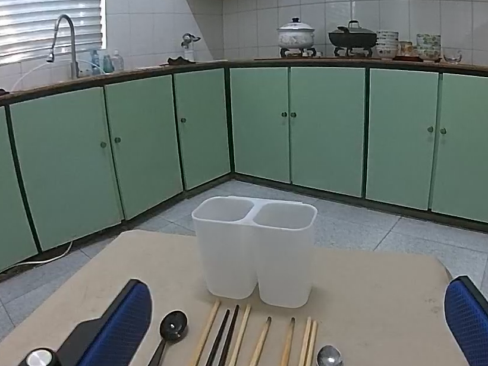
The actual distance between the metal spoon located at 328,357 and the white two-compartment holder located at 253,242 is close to 0.16 metres.
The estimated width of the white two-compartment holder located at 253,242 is 0.14 metres.
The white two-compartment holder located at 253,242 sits 0.42 metres from the camera.
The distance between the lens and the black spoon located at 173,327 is 0.39 metres.
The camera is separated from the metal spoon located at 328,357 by 0.35 metres.
